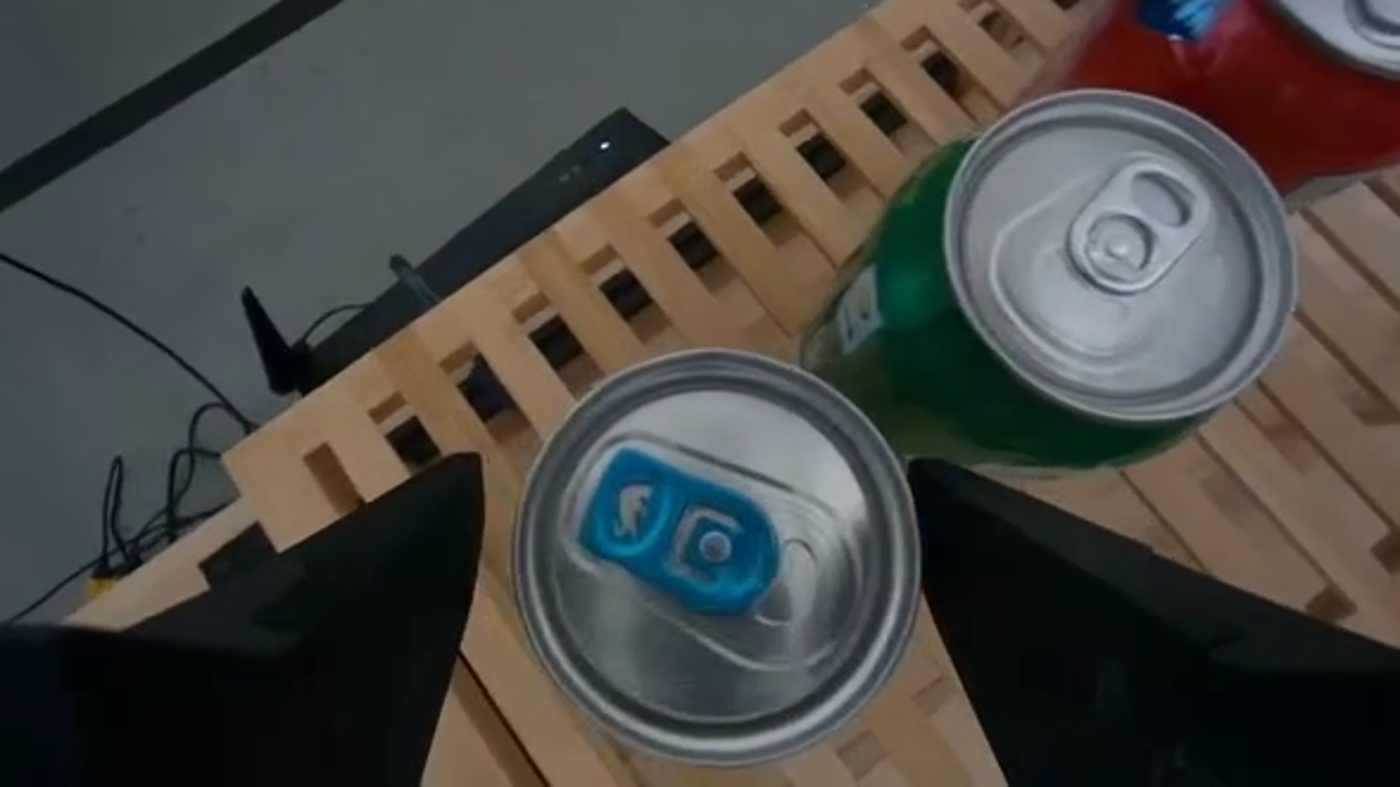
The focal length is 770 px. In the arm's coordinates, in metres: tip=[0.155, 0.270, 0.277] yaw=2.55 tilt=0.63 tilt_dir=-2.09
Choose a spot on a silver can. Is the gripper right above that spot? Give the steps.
Silver can: pixel (716, 555)
Going straight down, the gripper lands at: (715, 500)
Offset right in the image ≈ 0.000 m
Offset up in the image ≈ -0.009 m
Image right, in the arm's axes = (cos(yaw), sin(yaw)) = (cos(2.55), sin(2.55)) = (-0.830, 0.558)
Image up, in the arm's axes = (-sin(yaw), cos(yaw)) = (-0.558, -0.830)
Move = offset right × image right + offset up × image up = 0.000 × (-0.830, 0.558) + (-0.009) × (-0.558, -0.830) = (0.005, 0.007) m
New position = tip + move = (0.155, 0.270) + (0.005, 0.007) = (0.160, 0.277) m
Length of the move = √(0.005² + 0.007²) = 0.009 m
Lined up (within 0.02 m)? 0.009 < 0.02, so yes
